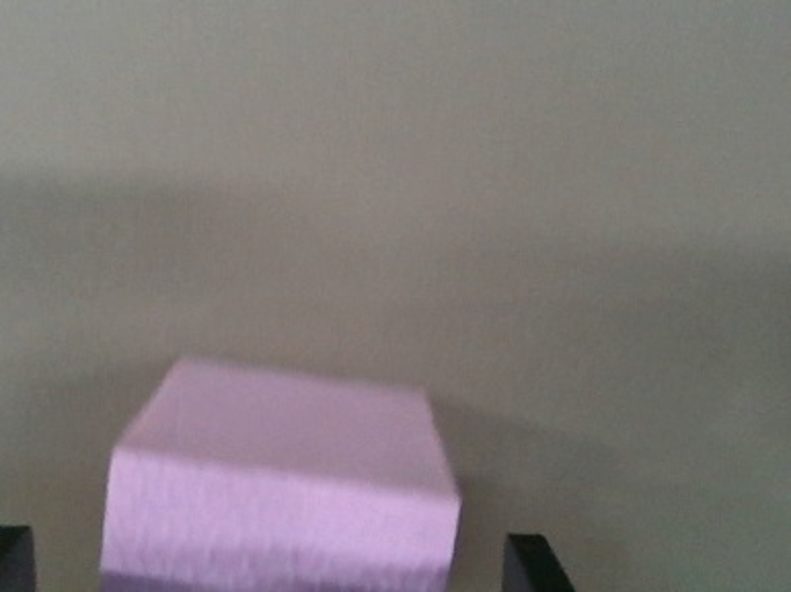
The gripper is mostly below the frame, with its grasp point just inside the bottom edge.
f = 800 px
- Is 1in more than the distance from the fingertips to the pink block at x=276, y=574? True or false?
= False.
